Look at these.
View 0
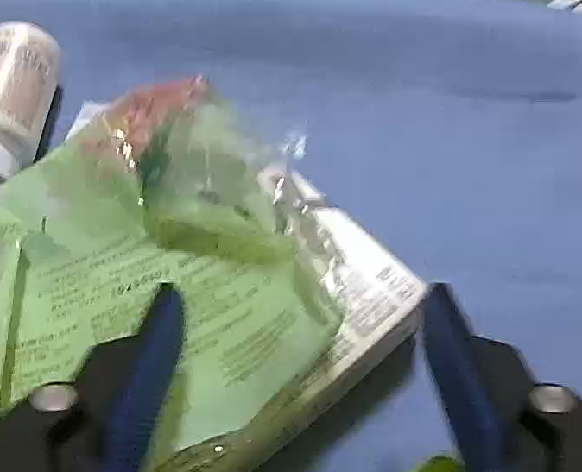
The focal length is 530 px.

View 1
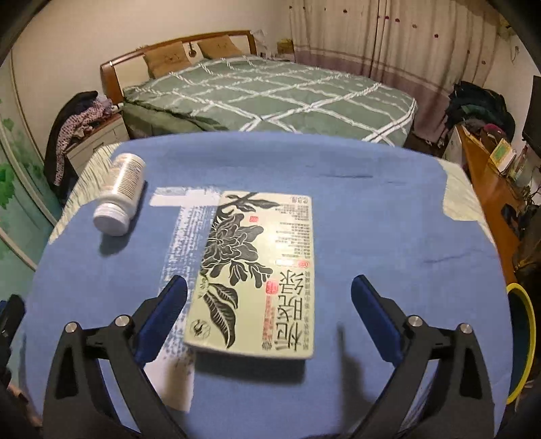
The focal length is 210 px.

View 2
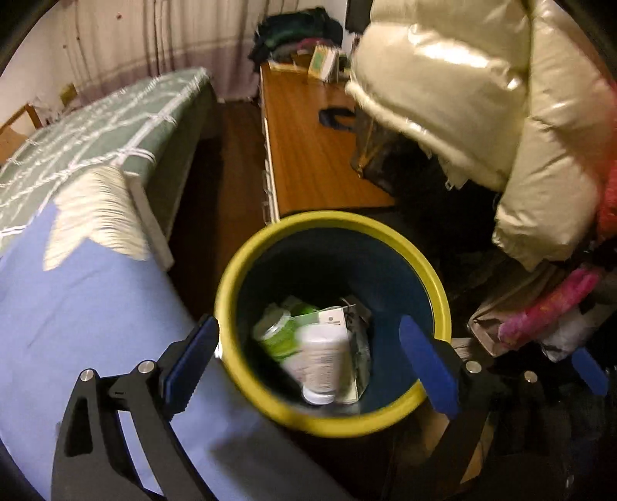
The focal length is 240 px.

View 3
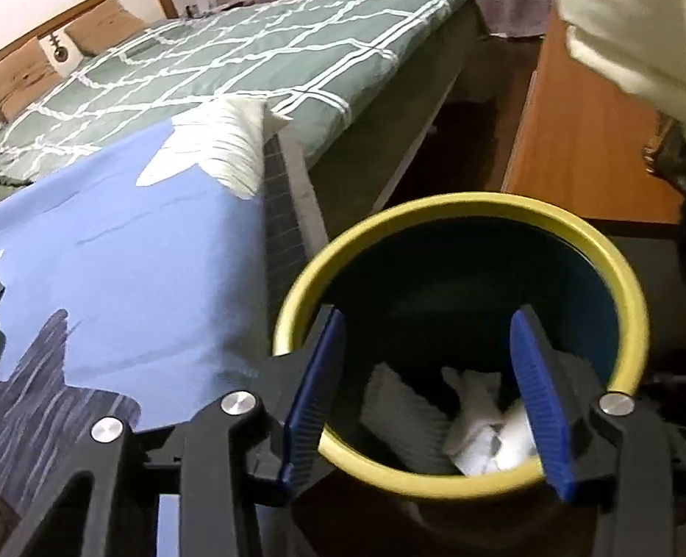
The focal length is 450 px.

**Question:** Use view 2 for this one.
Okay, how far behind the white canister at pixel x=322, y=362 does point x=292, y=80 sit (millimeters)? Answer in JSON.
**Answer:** {"estimate_mm": 803}

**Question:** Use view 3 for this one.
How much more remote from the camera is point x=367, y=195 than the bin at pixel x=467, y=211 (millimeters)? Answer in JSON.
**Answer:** {"estimate_mm": 788}

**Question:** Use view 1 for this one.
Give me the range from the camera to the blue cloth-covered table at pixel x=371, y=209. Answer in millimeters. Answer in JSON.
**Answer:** {"estimate_mm": 190}

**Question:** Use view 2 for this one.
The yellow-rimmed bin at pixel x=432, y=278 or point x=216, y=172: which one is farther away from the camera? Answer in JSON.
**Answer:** {"estimate": "point x=216, y=172"}

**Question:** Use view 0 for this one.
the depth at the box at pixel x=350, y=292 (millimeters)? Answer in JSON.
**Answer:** {"estimate_mm": 161}

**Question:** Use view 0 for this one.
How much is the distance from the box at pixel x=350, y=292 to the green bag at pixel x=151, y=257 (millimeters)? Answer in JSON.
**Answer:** {"estimate_mm": 64}

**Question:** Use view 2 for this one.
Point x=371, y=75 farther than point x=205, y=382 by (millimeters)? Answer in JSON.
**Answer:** {"estimate_mm": 73}

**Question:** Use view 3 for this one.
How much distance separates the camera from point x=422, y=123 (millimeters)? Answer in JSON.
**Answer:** {"estimate_mm": 1374}

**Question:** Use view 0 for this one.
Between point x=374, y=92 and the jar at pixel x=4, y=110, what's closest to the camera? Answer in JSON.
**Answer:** {"estimate": "jar at pixel x=4, y=110"}

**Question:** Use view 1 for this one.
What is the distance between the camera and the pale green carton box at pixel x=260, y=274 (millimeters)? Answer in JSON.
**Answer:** {"estimate_mm": 121}

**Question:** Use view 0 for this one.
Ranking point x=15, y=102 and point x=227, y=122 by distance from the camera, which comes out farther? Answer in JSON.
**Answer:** {"estimate": "point x=15, y=102"}

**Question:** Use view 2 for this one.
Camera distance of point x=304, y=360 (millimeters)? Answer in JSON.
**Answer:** {"estimate_mm": 244}

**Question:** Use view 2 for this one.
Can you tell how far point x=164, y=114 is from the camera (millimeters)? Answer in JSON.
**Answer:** {"estimate_mm": 741}

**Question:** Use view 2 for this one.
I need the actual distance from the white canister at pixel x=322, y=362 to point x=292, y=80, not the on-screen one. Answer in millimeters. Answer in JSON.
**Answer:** {"estimate_mm": 1328}

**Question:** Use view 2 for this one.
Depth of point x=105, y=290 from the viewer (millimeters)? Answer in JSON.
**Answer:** {"estimate_mm": 142}

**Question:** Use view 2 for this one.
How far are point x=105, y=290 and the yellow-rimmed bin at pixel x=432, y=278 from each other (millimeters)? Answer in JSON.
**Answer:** {"estimate_mm": 326}

